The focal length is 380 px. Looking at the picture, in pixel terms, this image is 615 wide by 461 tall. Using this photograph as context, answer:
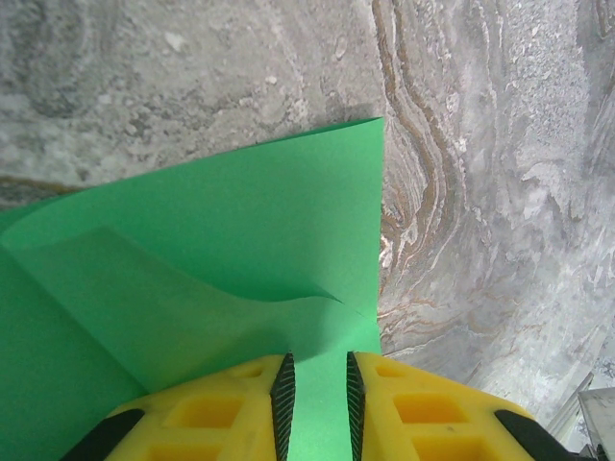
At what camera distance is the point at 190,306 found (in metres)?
0.07

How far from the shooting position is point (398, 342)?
0.419 feet

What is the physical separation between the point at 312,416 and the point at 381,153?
2.89 inches

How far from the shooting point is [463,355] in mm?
175

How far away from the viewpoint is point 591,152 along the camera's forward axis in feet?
0.68

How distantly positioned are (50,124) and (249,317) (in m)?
0.05

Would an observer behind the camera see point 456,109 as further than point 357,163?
Yes

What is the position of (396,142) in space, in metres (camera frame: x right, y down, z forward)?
(0.021, -0.022, 0.094)

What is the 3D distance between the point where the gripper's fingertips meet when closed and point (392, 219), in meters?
0.04

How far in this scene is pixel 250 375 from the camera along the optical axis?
0.251ft

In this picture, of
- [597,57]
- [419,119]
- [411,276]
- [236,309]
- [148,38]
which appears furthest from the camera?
[597,57]

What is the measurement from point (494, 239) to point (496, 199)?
20 millimetres

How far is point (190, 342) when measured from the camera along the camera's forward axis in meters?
0.07

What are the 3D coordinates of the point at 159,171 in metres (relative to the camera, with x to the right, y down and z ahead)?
(-0.024, -0.009, 0.058)

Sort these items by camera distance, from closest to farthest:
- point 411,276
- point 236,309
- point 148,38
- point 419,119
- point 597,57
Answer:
1. point 148,38
2. point 236,309
3. point 419,119
4. point 411,276
5. point 597,57

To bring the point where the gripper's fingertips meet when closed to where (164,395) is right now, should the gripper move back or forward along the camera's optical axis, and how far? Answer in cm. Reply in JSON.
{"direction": "back", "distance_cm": 2.6}

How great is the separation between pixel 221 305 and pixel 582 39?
17.5 cm

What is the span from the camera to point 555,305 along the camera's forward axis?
26.8 centimetres

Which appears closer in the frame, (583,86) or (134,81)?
(134,81)

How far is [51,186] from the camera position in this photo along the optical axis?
0.164ft

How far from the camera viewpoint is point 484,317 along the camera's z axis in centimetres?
17.7

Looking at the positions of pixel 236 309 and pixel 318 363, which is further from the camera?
pixel 318 363

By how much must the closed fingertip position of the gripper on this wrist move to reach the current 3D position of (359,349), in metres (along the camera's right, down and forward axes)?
(0.013, 0.000, 0.017)

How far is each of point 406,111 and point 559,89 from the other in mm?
101

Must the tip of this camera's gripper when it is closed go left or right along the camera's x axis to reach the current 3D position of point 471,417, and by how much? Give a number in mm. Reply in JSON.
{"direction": "right", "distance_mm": 24}

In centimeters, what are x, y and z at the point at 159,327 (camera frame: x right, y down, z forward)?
(-2.7, 1.7, 6.6)

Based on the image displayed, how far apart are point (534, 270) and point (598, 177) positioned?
82mm
